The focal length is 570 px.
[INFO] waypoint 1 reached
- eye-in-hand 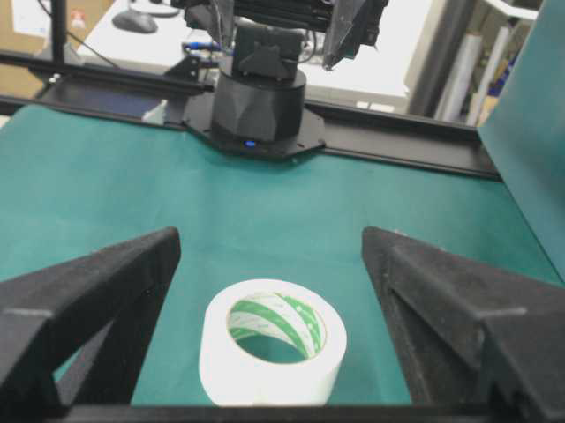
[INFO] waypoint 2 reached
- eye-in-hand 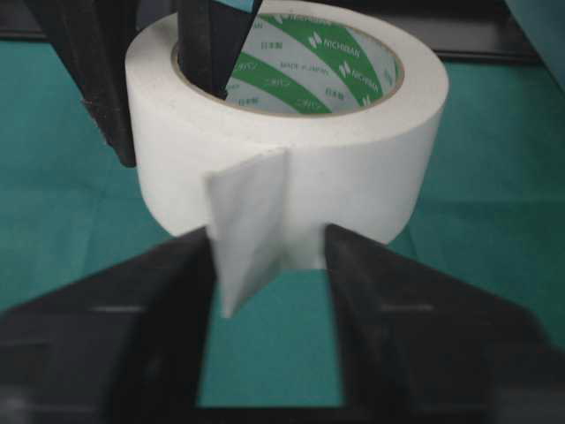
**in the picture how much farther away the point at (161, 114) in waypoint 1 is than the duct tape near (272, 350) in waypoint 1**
I'd say 32.1 cm.

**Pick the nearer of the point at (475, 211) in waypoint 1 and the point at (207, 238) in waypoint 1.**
Going with the point at (207, 238) in waypoint 1.

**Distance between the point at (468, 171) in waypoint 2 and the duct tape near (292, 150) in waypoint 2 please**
I get 38.6 cm.

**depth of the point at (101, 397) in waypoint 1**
Depth: 11.7 cm.

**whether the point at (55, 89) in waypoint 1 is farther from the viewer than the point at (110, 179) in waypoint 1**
yes

